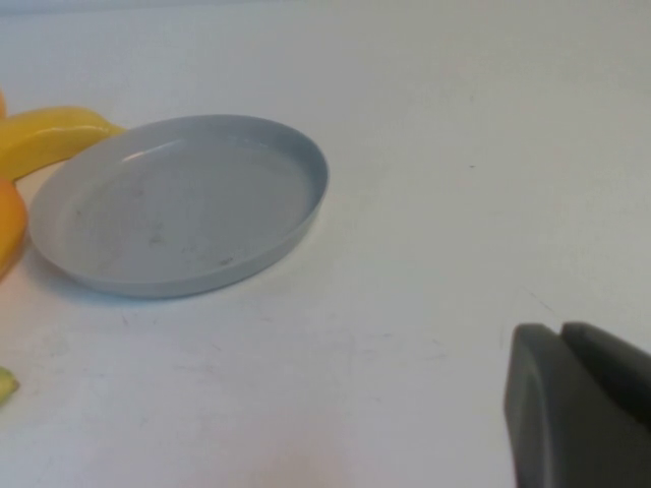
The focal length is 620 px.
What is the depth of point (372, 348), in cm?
31.5
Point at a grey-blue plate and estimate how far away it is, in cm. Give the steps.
Pixel: (183, 203)
Edges: (29, 232), (328, 182)
Size in pixels = √((328 − 29)² + (232 − 182)²) = 303 px
Real size ≈ 19.1 cm
Depth = focal length × real size / size in pixels = 620 × 19.1 / 303 = 39.1 cm
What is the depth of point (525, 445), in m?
0.109
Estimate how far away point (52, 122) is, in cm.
47.1
